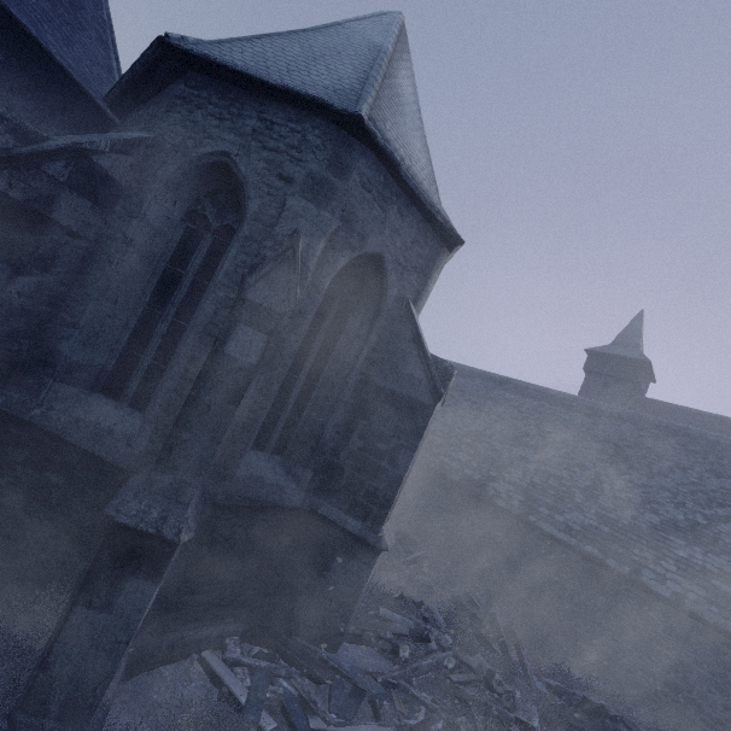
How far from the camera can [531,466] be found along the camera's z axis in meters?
15.7

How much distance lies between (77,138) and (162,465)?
412 cm

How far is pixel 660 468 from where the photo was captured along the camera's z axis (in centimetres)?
1480

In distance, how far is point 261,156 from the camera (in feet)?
16.6

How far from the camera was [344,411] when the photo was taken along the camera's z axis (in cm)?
649

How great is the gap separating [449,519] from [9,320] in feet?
48.0

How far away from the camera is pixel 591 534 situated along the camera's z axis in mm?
12524

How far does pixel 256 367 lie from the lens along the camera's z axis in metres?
3.99

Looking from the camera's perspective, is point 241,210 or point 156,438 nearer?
point 156,438

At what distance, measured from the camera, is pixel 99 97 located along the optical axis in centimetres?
757

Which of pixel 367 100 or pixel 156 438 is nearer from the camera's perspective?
pixel 156 438

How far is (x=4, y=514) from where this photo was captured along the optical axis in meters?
4.47

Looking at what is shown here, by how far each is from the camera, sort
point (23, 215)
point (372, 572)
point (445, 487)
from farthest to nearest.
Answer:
point (445, 487) > point (372, 572) > point (23, 215)

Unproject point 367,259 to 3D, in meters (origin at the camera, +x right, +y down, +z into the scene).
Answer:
(0.02, -1.68, 6.11)

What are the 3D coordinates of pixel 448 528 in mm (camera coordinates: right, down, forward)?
(3223, 6385, 15148)

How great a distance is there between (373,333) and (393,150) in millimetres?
2758

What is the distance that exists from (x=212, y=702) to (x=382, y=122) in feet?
26.6

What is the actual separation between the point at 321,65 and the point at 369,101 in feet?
3.59

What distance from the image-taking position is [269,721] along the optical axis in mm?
4754

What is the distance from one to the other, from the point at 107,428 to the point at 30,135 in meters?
3.45

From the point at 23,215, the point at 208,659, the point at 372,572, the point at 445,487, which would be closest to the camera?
the point at 23,215

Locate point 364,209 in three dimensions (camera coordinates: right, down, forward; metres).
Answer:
(-0.01, -2.25, 5.55)

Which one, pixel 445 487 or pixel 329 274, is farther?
pixel 445 487
